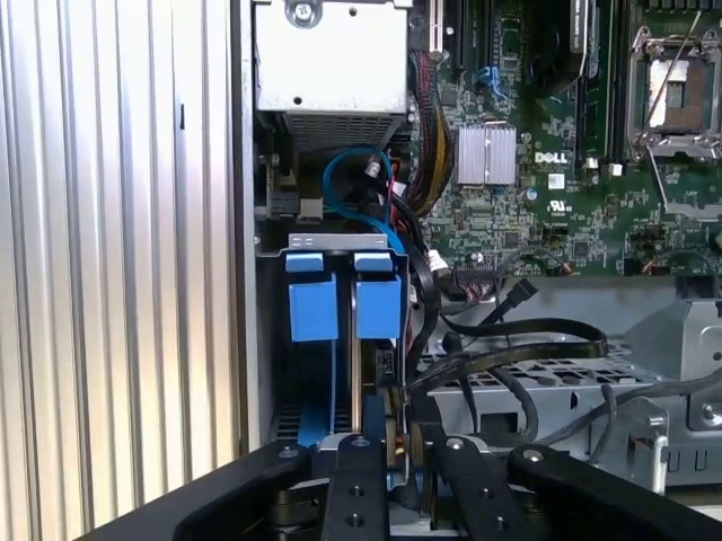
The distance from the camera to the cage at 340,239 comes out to 19.8 cm.
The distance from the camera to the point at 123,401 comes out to 34.5 cm.
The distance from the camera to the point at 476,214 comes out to 34.0 cm.
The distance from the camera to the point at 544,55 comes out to 29.2 cm.
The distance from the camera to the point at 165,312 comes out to 34.4 cm.
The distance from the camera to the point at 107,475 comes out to 34.7 cm.
